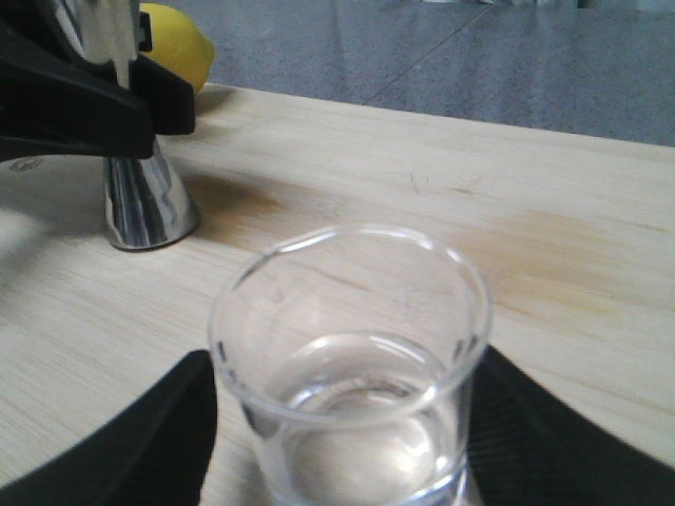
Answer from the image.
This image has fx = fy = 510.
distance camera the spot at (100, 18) roughly 17.6 centimeters
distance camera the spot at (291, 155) roughly 27.5 centimeters
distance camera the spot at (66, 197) roughly 26.0 centimeters
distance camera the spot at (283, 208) roughly 23.2 centimeters
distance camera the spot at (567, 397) roughly 14.0 centimeters
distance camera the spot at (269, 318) roughly 16.6 centimeters
